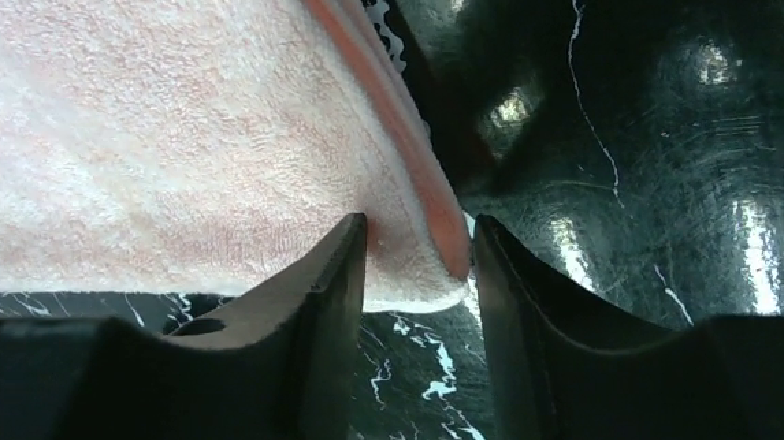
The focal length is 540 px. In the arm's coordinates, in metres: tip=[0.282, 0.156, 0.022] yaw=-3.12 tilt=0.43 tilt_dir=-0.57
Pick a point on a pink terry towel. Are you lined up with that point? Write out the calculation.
Pink terry towel: pixel (196, 101)
Spot straight below the gripper: (419, 228)
Offset right in the picture ≈ -0.058 m
Offset up in the picture ≈ 0.033 m
Picture right, in the arm's axes = (cos(yaw), sin(yaw)) = (cos(-3.12), sin(-3.12)) = (-1.000, -0.022)
Picture up, in the arm's axes = (-sin(yaw), cos(yaw)) = (0.022, -1.000)
Move = offset right × picture right + offset up × picture up = -0.058 × (-1.000, -0.022) + 0.033 × (0.022, -1.000) = (0.059, -0.032) m
Target = tip + move = (0.282, 0.156) + (0.059, -0.032) = (0.341, 0.124) m
Length of the move = √(0.059² + (-0.032)²) = 0.067 m
Lined up (within 0.02 m)? 0.067 ≥ 0.02, so no
